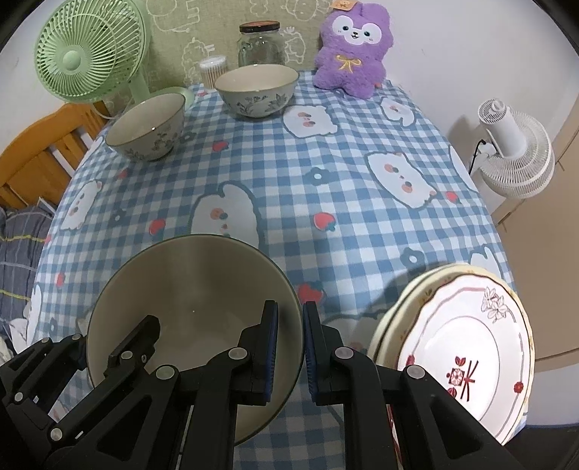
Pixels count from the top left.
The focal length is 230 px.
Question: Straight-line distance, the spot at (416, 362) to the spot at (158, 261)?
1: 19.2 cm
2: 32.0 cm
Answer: 1

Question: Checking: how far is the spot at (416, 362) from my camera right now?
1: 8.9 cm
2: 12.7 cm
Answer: 2

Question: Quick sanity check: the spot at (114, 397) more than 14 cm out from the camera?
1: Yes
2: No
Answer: 2

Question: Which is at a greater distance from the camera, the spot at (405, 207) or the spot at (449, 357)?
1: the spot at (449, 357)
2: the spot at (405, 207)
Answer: 2

